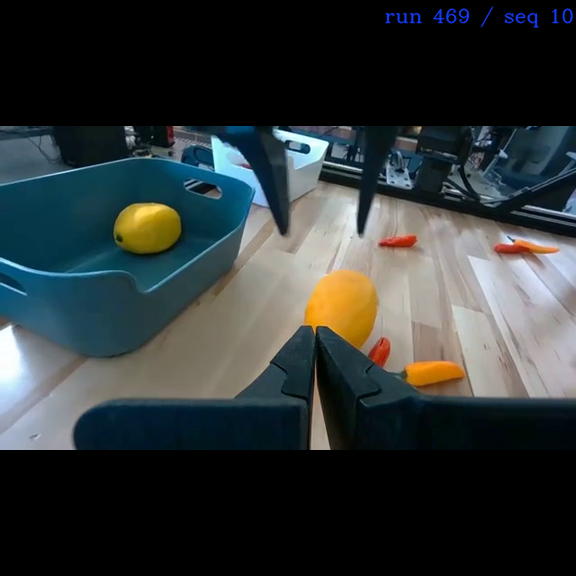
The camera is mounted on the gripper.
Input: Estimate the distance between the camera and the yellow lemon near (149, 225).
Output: Roughly 278 mm from the viewpoint.
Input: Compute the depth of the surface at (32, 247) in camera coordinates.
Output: Its depth is about 231 mm.
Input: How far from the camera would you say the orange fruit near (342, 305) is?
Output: Close to 204 mm.
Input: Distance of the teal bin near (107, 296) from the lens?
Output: 157 mm.
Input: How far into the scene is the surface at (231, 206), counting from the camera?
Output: The camera is 304 mm from the surface at (231, 206).
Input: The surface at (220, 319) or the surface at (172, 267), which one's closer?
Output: The surface at (220, 319) is closer.
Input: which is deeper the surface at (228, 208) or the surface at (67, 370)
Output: The surface at (228, 208) is further away.
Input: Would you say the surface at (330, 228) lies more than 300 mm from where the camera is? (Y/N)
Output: Y
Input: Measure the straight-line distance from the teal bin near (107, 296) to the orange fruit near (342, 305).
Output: Somewhere around 143 mm.
